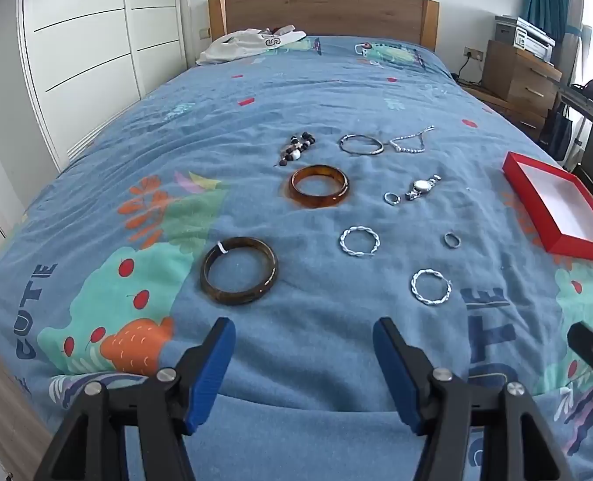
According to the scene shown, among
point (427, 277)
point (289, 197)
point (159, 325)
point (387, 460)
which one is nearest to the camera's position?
point (387, 460)

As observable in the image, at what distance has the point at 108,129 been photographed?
0.62m

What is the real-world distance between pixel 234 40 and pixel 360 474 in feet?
5.80

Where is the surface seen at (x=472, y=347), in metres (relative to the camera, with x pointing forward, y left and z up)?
(0.185, -0.154, -0.093)

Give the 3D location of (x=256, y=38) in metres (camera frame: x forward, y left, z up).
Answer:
(1.173, 0.229, 1.128)

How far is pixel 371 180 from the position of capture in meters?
0.33

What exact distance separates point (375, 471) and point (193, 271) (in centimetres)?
23.5

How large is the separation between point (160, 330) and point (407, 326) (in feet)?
0.69

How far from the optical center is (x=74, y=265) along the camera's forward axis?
0.858ft

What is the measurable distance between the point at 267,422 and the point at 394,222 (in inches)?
9.10

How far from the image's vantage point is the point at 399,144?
39.5 centimetres

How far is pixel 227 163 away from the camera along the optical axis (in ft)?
1.21

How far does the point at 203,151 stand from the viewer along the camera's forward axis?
39.6cm

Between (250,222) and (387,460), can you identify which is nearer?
(387,460)

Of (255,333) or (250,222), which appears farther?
(250,222)

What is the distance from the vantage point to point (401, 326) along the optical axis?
0.20 m

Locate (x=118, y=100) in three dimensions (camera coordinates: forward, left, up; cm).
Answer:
(104.1, 93.7, 74.2)

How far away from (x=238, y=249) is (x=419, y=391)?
0.23m

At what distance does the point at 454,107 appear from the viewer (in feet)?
2.02

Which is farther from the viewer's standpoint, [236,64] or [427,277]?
[236,64]

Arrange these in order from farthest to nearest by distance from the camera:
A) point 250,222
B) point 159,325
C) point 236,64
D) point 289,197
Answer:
point 236,64, point 289,197, point 250,222, point 159,325

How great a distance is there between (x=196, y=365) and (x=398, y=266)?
0.690 feet

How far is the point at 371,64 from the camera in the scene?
39.53 inches
